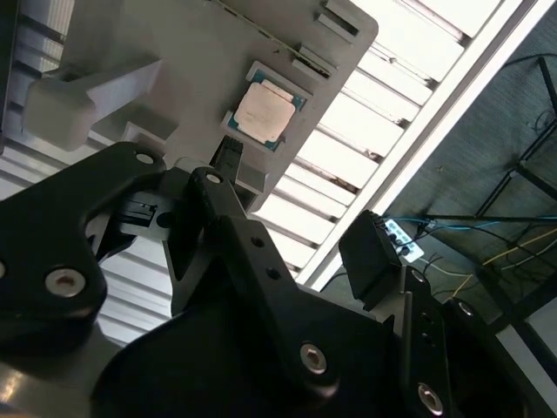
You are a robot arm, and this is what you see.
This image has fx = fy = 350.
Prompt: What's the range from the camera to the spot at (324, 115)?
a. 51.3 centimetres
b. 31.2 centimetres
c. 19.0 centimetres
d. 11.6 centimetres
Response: b

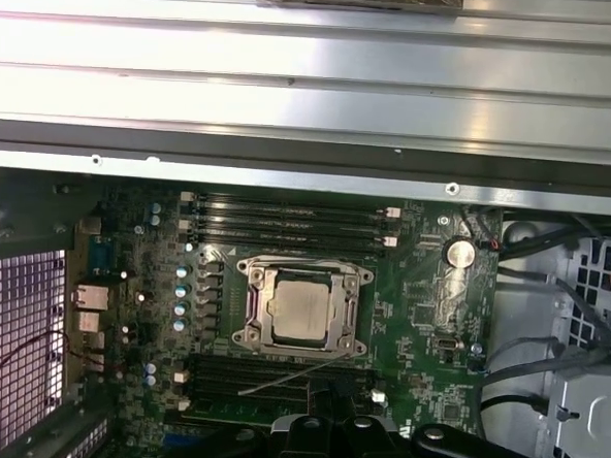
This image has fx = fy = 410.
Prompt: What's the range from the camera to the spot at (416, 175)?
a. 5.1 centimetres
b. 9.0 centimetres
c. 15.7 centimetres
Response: c

